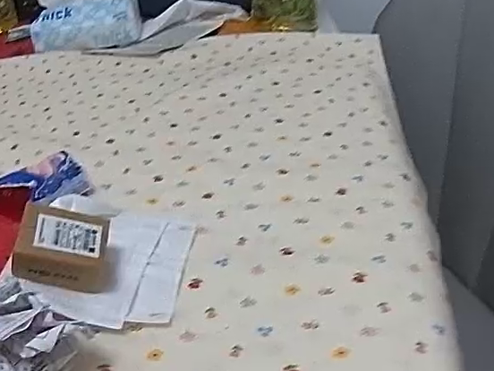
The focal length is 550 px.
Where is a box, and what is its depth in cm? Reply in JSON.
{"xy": [60, 245], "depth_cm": 26.2}
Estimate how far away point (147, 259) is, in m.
0.313
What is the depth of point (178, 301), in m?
0.294
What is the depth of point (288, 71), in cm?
55.3
